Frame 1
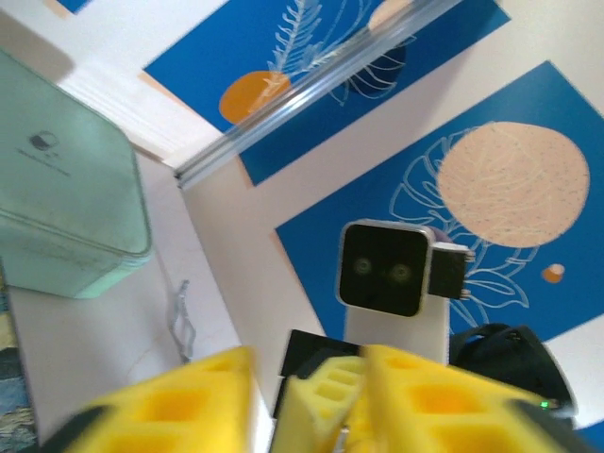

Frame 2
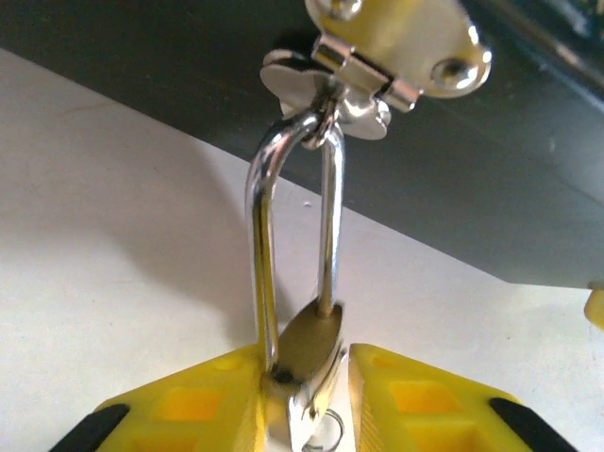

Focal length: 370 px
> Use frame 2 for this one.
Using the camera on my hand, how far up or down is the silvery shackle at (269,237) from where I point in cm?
up: 4.2 centimeters
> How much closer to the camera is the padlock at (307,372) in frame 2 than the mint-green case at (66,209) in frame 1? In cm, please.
27.3 centimeters
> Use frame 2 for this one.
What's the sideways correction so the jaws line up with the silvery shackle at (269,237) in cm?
left: 0.7 centimeters
